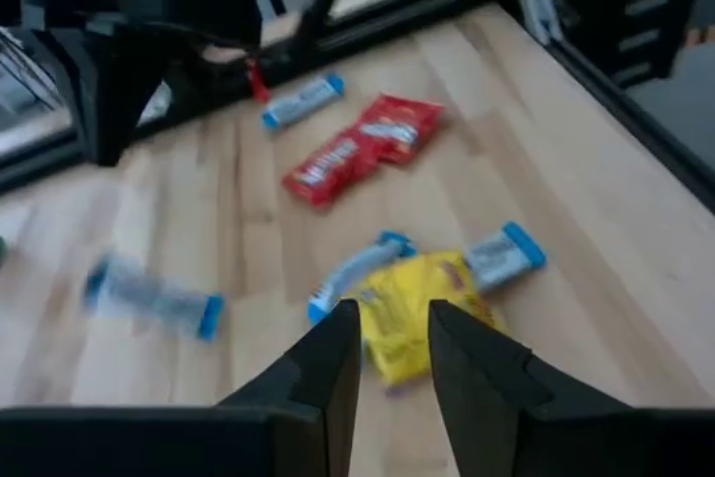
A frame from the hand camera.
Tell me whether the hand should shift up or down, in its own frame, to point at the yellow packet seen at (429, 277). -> down
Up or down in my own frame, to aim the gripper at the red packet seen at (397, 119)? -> up
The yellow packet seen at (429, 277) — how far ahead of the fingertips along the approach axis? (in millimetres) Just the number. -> 132
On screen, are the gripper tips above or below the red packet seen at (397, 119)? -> Below
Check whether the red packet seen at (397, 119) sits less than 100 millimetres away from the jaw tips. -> No
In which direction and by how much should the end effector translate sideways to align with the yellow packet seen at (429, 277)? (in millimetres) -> right: 32
